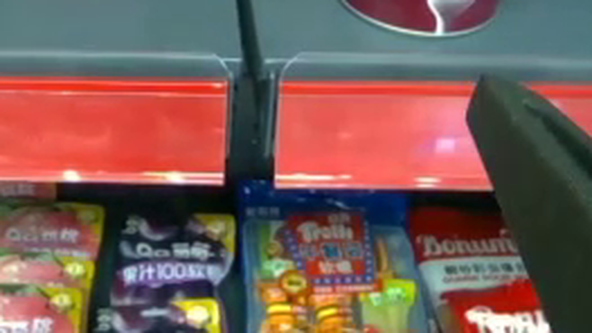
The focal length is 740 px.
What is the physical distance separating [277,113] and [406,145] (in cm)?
4.7

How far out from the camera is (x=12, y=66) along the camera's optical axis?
0.22m

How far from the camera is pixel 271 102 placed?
0.843 feet

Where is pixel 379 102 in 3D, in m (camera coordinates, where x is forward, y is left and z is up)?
(0.264, -0.027, 0.022)

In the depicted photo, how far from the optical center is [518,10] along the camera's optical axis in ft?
1.03

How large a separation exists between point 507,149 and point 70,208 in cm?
60.8

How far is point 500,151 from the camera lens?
4.87 inches

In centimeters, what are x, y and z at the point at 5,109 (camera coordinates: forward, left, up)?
(22.2, 9.2, 1.8)

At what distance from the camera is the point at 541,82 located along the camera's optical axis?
0.28 m

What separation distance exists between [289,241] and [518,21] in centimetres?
41.6

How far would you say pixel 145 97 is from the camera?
22.9 cm

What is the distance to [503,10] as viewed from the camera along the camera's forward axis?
0.31 m

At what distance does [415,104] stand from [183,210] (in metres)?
0.47

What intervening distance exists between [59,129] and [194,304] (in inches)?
17.16

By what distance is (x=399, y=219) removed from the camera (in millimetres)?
735

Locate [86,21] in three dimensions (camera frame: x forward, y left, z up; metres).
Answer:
(0.253, 0.074, 0.052)

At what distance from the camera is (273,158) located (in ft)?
0.88

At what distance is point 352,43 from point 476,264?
1.525 ft
